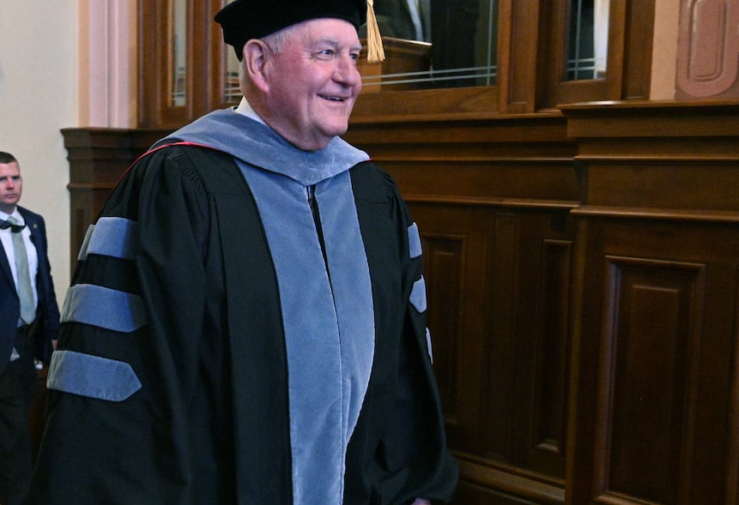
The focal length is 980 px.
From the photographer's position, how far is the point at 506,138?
3719 mm

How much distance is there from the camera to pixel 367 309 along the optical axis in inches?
76.8

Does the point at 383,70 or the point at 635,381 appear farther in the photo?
the point at 383,70

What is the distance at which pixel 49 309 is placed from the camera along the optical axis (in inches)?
165

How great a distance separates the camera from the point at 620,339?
3.18m

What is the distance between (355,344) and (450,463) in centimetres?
47

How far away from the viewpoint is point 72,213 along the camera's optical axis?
16.9 ft

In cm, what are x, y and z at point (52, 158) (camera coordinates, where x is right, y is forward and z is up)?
(-165, 503, 50)

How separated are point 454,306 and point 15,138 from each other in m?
2.44

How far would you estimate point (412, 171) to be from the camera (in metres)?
4.06

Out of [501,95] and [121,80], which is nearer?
[501,95]

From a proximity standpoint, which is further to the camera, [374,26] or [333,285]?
[374,26]

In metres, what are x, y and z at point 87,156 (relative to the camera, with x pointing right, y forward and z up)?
(-1.46, 5.00, 0.50)

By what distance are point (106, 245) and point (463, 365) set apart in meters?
2.39

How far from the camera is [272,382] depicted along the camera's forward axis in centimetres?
181

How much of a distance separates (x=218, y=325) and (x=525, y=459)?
2.31 meters

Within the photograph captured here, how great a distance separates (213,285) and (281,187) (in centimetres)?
25

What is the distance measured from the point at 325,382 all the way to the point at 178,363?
0.29 m

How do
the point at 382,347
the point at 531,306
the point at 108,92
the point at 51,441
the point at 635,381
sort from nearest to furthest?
the point at 51,441
the point at 382,347
the point at 635,381
the point at 531,306
the point at 108,92

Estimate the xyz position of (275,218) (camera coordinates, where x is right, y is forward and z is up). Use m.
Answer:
(-0.18, 1.85, 0.06)

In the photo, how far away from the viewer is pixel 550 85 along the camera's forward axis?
3.66 m

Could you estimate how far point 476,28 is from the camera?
12.9ft

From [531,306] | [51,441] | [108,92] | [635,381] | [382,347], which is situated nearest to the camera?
[51,441]
